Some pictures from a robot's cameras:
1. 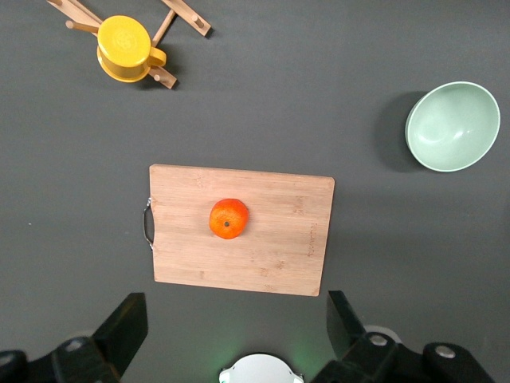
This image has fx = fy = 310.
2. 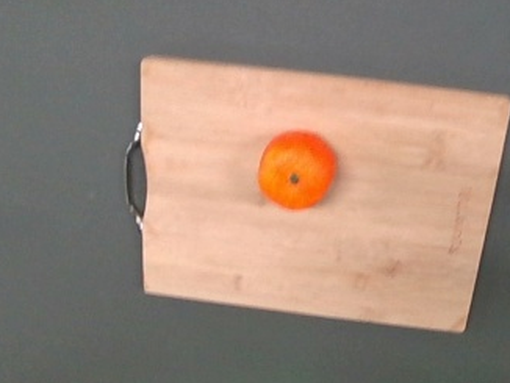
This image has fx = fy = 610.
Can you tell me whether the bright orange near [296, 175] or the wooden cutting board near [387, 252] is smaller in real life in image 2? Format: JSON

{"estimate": "bright orange"}

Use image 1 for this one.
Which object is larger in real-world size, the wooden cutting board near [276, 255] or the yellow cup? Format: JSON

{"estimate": "wooden cutting board"}

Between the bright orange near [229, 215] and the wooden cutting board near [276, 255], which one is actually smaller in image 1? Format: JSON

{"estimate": "bright orange"}

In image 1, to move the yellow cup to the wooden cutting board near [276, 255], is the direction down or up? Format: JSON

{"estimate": "down"}

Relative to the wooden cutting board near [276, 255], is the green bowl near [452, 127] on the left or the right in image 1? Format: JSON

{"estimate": "right"}

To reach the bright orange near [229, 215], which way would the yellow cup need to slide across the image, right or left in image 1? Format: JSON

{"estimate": "right"}

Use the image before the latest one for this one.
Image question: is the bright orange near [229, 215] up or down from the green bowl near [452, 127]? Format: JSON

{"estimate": "down"}

